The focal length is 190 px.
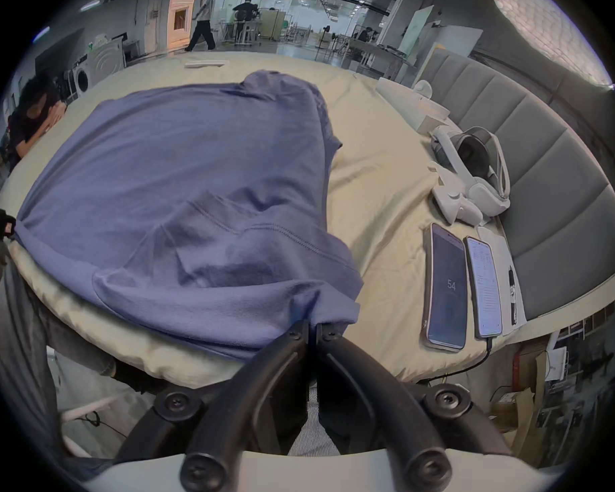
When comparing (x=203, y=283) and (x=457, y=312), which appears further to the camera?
(x=457, y=312)

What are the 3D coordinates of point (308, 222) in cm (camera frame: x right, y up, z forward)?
(0.1, 1.9, 15.2)

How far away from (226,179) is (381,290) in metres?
0.20

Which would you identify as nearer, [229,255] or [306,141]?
[229,255]

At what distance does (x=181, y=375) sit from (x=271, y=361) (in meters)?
0.10

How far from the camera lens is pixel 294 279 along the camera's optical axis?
12.2 centimetres

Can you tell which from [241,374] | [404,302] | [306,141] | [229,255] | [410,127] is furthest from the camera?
[410,127]

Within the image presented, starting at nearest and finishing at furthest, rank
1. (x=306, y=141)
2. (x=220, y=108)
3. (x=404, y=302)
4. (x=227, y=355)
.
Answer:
(x=227, y=355) < (x=404, y=302) < (x=306, y=141) < (x=220, y=108)

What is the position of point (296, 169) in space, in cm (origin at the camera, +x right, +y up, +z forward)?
(-1.2, 8.1, 19.2)

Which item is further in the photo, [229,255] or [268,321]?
[229,255]

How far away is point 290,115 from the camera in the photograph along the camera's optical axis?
0.918 feet

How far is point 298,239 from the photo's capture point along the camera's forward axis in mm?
139

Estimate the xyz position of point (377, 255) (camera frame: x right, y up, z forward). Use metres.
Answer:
(0.072, -0.010, 0.187)

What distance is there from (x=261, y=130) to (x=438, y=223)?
30.3 cm

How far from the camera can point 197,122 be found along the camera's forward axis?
23.3cm

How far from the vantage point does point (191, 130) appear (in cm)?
22.1

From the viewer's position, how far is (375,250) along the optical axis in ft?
0.61

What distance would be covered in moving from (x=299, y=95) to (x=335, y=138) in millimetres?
142

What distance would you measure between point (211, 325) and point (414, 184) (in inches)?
12.44

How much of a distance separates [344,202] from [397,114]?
459mm

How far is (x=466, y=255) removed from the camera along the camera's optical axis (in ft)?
0.73

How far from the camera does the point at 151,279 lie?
0.401 feet

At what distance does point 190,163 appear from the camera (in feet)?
0.63
